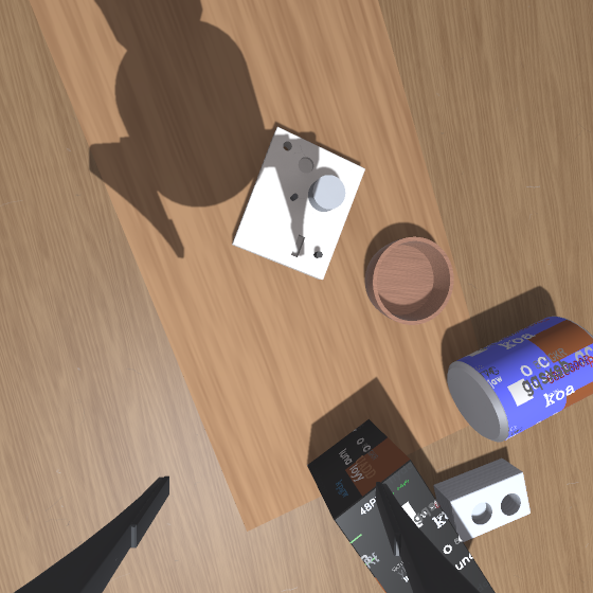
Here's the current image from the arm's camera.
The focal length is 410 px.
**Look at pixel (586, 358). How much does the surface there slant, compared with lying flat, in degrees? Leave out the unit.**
18

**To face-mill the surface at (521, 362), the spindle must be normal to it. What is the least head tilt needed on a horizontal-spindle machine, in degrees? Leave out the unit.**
42

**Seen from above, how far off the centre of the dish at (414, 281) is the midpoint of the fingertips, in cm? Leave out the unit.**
17

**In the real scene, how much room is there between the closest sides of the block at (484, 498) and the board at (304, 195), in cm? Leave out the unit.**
23

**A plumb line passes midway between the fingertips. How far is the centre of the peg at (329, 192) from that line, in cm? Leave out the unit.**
16

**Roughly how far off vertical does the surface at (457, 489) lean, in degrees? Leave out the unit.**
0

